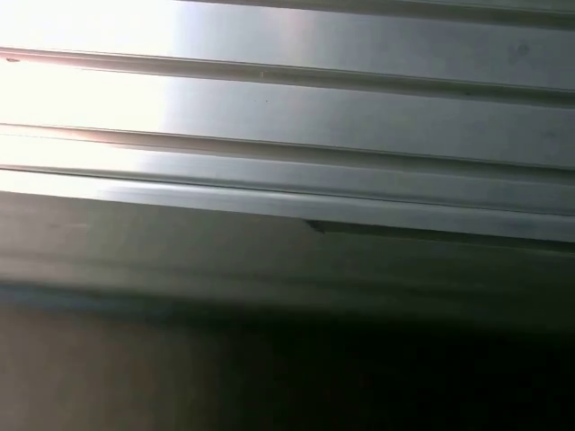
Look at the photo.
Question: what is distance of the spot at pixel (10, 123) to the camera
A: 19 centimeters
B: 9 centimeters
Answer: A

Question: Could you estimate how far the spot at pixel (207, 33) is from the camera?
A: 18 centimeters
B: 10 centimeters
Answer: A

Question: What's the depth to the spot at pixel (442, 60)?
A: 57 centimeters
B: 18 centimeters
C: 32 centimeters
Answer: B

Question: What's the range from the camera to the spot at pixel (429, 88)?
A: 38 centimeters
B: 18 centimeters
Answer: B

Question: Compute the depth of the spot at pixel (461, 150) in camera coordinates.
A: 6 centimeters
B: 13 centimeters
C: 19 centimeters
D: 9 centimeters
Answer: C

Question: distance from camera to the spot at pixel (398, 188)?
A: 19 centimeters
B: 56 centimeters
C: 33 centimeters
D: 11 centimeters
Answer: A

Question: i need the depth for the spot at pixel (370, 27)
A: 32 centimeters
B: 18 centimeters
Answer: B

